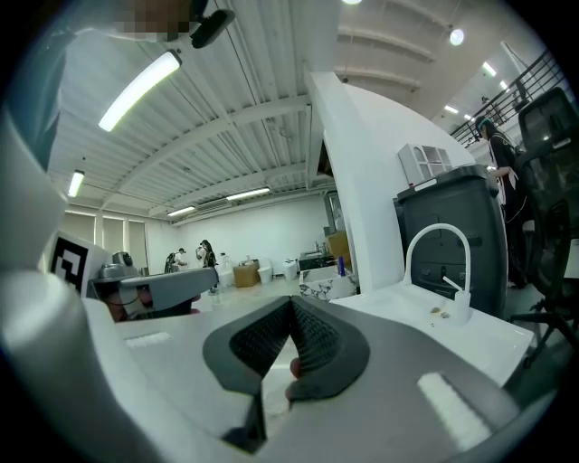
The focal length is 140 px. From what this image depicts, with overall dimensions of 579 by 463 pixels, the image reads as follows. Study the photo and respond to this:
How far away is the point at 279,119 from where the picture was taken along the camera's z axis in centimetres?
164.7

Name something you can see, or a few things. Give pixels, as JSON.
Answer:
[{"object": "curved white faucet", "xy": [462, 306]}]

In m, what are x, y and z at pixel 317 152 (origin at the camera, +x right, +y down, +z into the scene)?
(0.457, -1.368, 2.234)

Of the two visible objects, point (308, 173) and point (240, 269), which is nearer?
point (308, 173)

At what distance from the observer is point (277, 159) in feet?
8.75

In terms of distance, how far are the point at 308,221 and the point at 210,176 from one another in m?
2.89

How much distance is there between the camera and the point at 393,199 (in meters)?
0.73

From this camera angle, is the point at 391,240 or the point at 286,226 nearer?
the point at 391,240

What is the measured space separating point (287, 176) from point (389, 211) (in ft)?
10.33

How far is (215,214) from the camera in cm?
417.6

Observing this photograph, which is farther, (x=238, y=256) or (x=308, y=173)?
(x=238, y=256)

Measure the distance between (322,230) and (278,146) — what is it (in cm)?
266.3

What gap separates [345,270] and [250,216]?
3.71 meters

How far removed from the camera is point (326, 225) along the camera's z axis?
13.442 feet

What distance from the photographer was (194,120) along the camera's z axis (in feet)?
4.17

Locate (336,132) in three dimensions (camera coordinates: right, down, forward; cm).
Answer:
(29.6, -64.1, 77.4)

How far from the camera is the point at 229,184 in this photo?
3083 millimetres

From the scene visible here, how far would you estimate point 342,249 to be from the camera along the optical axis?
1.78 metres
